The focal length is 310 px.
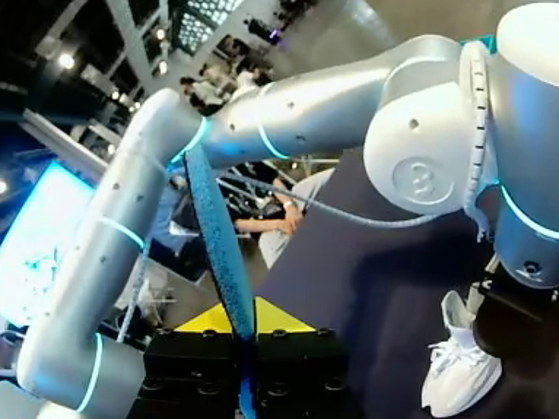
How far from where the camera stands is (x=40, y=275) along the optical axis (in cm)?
137.8

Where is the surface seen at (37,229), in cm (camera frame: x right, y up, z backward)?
(-141.4, -15.1, -139.8)

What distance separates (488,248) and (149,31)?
26.319 ft

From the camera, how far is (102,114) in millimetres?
6384

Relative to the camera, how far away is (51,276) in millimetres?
1424

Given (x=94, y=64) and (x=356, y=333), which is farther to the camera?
(x=94, y=64)

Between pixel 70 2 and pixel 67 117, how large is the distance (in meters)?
2.980

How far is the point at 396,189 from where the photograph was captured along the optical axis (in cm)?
20.4

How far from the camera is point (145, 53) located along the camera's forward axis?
6.246 meters

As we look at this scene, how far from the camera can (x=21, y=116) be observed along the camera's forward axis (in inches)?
178.61

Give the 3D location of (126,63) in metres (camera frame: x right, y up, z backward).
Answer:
(-3.731, 3.587, -6.271)

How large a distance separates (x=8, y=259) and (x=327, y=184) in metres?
1.792

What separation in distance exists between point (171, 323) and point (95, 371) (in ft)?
12.593

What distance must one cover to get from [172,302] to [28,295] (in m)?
2.813

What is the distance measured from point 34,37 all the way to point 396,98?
251.32 inches

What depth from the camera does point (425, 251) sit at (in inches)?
23.12

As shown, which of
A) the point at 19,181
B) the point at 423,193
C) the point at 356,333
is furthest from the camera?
the point at 19,181

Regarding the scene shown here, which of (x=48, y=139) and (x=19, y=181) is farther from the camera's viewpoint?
(x=48, y=139)

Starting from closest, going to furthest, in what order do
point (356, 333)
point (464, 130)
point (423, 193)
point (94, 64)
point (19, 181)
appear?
point (464, 130)
point (423, 193)
point (356, 333)
point (19, 181)
point (94, 64)

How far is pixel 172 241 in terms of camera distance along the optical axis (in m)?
3.273

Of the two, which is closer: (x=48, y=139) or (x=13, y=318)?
(x=13, y=318)

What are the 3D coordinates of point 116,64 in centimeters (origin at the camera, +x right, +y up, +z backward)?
(-391.2, 348.4, -607.5)

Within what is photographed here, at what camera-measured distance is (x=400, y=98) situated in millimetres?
181
